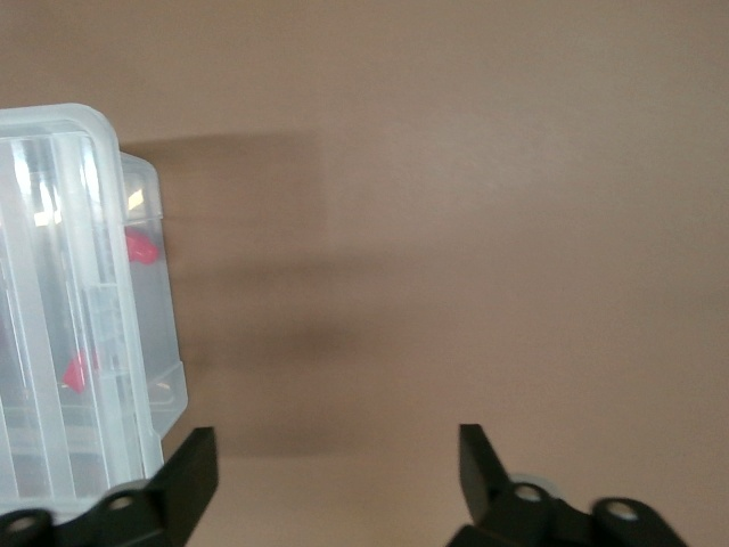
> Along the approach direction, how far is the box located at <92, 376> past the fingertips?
Around 244 mm
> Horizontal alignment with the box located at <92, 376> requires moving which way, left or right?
Left
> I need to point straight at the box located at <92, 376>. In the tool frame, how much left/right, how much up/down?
245 mm to the left, 64 mm down
